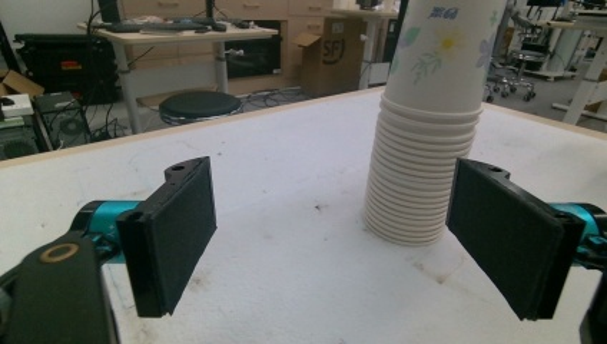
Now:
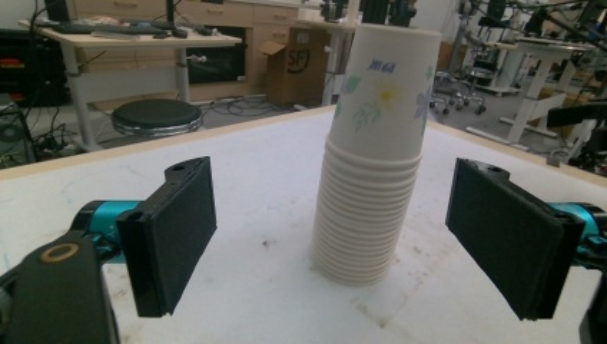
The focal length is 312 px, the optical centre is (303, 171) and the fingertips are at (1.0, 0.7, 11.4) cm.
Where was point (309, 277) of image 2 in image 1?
[363, 237]
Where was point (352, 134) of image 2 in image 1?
[411, 86]
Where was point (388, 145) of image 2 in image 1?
[448, 96]
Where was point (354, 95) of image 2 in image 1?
[413, 46]
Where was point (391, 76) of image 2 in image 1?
[453, 22]
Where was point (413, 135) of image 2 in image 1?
[474, 85]
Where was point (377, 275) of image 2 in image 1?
[434, 236]
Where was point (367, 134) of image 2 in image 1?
[426, 85]
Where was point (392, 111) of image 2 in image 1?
[454, 59]
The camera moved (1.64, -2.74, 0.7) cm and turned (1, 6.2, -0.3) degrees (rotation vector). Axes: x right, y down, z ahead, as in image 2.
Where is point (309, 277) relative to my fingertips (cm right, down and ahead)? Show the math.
Same point in image 1: (363, 237)
Lens distortion: small
With the camera's turn undone = (363, 237) rotated by (-1, -6.2, 0.3) degrees = (328, 242)
Disparity in y = 242 - 277 = -35 px
Pixels from centre = 242 - 171 = 71 px
Depth = (focal length · move down - pixels from centre · move ahead) / disparity = (312 · (-2.74) - 71 · 0.7) / (-35) = (-854.88 - 49.7) / (-35) = -904.58 / (-35) = 25.8 cm
Right of the camera = (x - centre x) · depth / focal length = (309 - 303) · 25.8 / 312 = 0.5 cm
Down from the camera = (y - centre y) · depth / focal length = (277 - 171) · 25.8 / 312 = 8.8 cm
Offset = (right, down, depth) - fingertips = (0.5, 8.8, 25.8) - (1.0, 0.7, 11.4) = (-0.5, 8.1, 14.4) cm
Would closing now pinch that exact spot? no
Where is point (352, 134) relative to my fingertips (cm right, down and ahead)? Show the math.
Same point in image 1: (411, 86)
Lens distortion: small
With the camera's turn undone = (411, 86) rotated by (-1, -6.2, 0.3) degrees = (374, 95)
Disparity in y = 95 - 134 = -39 px
Pixels from centre = 95 - 171 = -76 px
Depth = (focal length · move down - pixels from centre · move ahead) / disparity = (312 · (-2.74) - (-76) · 0.7) / (-39) = (-854.88 - (-53.2)) / (-39) = -801.68 / (-39) = 20.6 cm
Right of the camera = (x - centre x) · depth / focal length = (352 - 303) · 20.6 / 312 = 3.2 cm
Down from the camera = (y - centre y) · depth / focal length = (134 - 171) · 20.6 / 312 = -2.4 cm
Offset = (right, down, depth) - fingertips = (3.2, -2.4, 20.6) - (1.0, 0.7, 11.4) = (2.2, -3.1, 9.2) cm
Would closing now pinch that exact spot? no
